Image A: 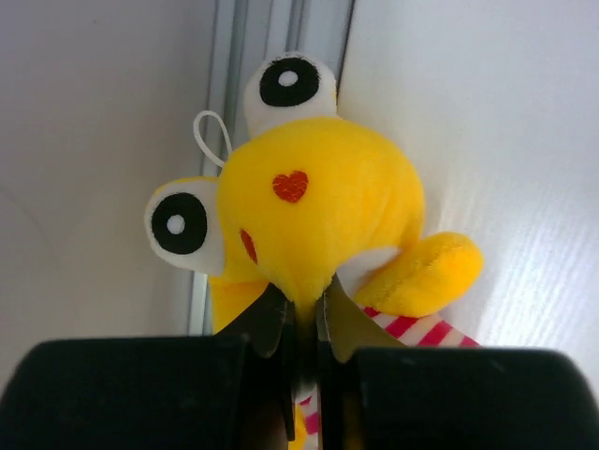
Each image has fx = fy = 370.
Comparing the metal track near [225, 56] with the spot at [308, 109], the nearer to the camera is the spot at [308, 109].
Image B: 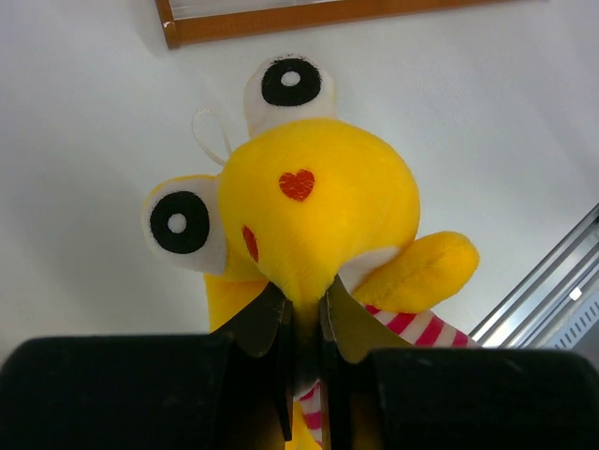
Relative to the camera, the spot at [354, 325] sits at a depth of 8.3 cm.
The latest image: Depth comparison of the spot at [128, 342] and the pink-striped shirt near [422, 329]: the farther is the pink-striped shirt near [422, 329].
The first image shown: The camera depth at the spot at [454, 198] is 17.1 cm.
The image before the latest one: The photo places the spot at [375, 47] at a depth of 16.1 cm.
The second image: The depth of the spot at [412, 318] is 14.2 cm.
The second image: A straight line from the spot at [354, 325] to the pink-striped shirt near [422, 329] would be 6.8 cm long.
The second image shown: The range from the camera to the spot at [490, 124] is 45.7 cm.
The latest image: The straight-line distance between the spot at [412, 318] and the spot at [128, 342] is 12.5 cm.
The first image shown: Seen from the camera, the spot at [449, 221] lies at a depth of 17.4 cm.
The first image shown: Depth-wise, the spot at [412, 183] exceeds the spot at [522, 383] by 10.4 cm.
